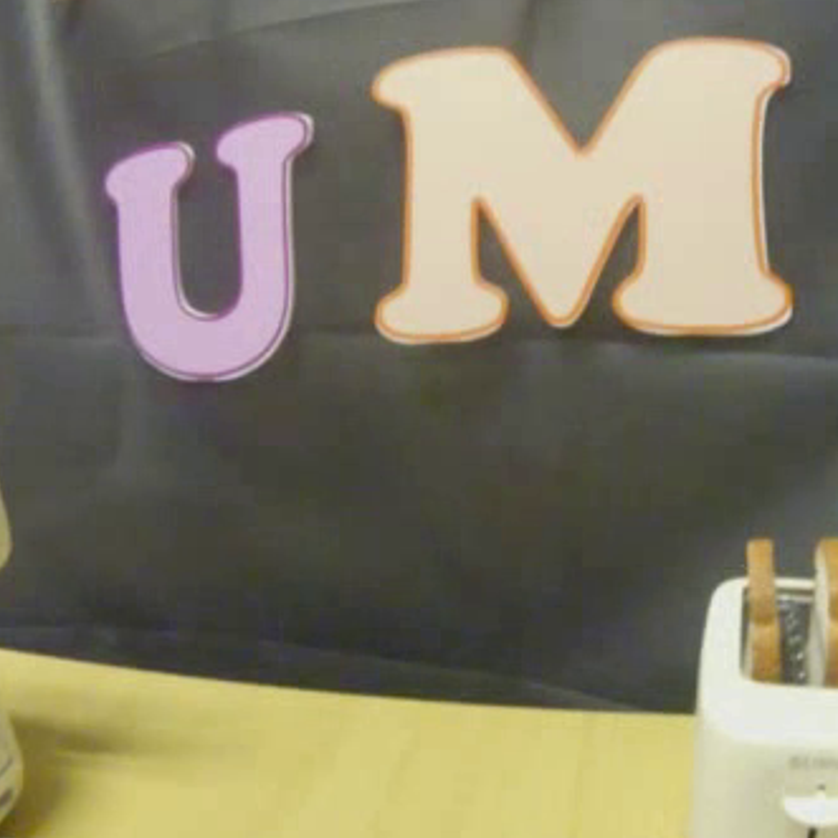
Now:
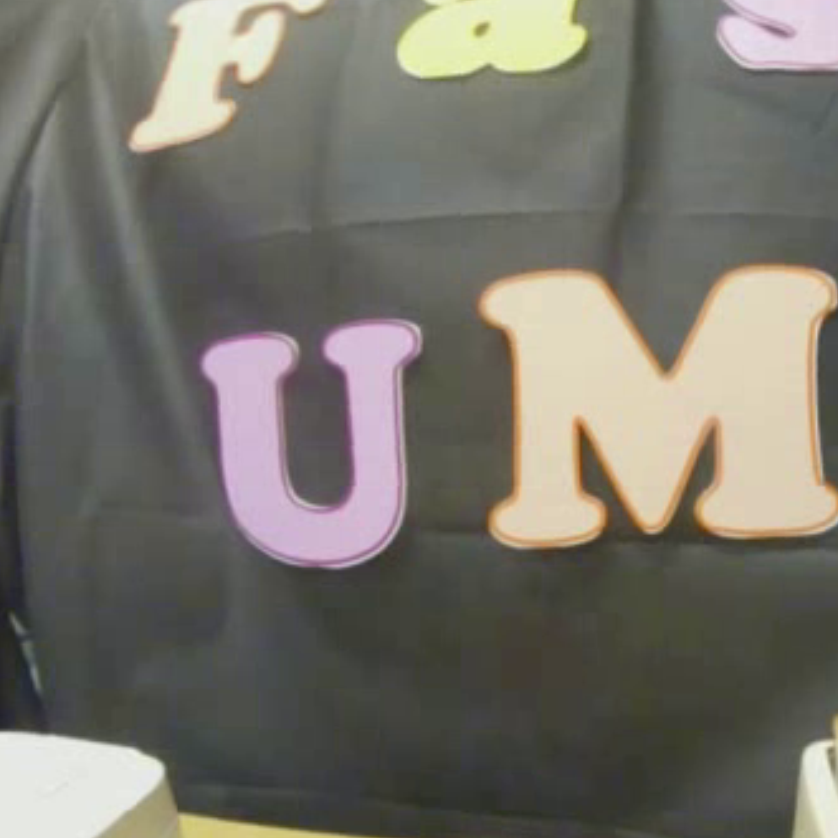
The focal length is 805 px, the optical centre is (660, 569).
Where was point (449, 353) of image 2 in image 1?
[343, 141]
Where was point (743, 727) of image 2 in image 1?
[668, 563]
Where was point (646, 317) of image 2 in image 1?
[562, 92]
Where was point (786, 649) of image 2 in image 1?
[720, 471]
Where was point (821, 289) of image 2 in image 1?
[771, 63]
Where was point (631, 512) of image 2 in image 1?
[538, 302]
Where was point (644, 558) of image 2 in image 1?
[557, 359]
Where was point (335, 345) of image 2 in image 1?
[227, 145]
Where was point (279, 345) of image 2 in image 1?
[176, 154]
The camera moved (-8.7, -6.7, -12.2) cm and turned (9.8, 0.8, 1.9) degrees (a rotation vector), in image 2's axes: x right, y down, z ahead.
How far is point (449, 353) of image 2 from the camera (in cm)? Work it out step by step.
Match in image 1: (343, 141)
Lens distortion: too large to triangulate
Depth by eye ≈ 76.7 cm
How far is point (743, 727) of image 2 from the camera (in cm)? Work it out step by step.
Match in image 1: (668, 563)
Lens distortion: too large to triangulate
Depth by eye ≈ 80.2 cm
